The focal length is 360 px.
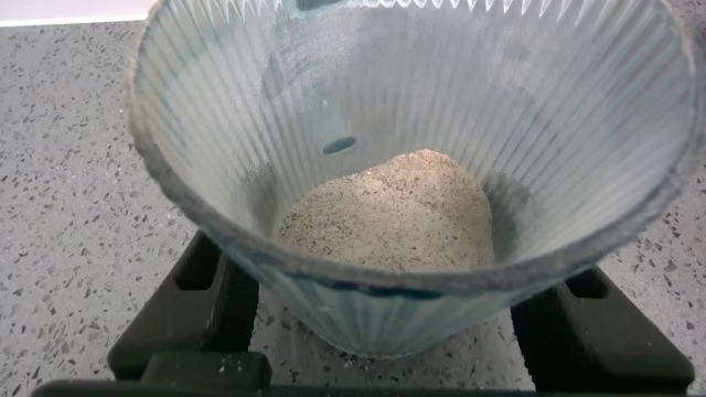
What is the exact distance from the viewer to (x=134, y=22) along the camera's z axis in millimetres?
251

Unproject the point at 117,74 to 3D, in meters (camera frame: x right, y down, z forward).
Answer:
(-0.144, -0.077, 0.222)

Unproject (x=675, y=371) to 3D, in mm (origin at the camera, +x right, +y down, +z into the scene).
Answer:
(57, 30, 61)

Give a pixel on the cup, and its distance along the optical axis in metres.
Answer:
[408, 165], 0.160 metres

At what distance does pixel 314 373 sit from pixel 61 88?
22.8 cm

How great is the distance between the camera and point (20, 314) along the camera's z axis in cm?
14.4

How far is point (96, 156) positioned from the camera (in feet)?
0.62

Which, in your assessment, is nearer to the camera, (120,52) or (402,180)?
(402,180)

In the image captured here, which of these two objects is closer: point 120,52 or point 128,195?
point 128,195

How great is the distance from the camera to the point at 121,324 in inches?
5.51

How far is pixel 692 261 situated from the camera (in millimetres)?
141

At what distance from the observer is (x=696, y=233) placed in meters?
0.15

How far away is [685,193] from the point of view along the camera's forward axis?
0.16 metres

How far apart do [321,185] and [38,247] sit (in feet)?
0.43

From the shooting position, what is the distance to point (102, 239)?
16.1cm

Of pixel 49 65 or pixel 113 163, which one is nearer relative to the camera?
pixel 113 163

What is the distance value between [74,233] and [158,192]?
0.04m

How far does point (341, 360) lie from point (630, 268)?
0.393 feet
